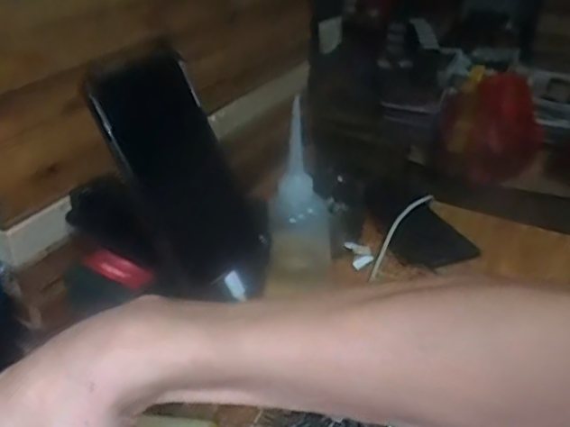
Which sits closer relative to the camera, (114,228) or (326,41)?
(114,228)

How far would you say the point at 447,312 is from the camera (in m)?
0.26

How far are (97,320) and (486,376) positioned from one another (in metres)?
0.17

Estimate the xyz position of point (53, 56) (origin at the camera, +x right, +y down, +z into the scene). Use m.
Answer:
(-0.151, -0.102, 0.397)

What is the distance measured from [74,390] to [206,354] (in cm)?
5.8

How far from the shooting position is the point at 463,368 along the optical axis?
249 millimetres

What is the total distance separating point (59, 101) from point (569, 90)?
7.718 ft

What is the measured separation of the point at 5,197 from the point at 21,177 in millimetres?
17

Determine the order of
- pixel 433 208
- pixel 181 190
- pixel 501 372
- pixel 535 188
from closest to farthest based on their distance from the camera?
pixel 501 372
pixel 181 190
pixel 433 208
pixel 535 188

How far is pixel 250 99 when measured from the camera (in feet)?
2.24

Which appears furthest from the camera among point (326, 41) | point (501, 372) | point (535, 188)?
point (535, 188)

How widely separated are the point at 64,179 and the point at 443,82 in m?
1.82

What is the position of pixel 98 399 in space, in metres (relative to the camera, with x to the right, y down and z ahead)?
(-0.078, 0.078, 0.255)

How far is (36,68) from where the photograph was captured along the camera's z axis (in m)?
0.39

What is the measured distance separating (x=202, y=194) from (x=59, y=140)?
11.5cm

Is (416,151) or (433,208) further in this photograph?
(416,151)

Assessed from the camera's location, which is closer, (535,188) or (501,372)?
(501,372)

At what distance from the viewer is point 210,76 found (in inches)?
25.55

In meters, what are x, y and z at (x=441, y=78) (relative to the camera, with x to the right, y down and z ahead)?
(0.531, -0.458, 2.072)

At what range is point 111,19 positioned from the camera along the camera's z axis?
17.04 inches

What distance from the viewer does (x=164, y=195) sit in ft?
1.23

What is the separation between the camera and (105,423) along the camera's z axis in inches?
10.38

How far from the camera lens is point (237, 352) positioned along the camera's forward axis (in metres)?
0.26
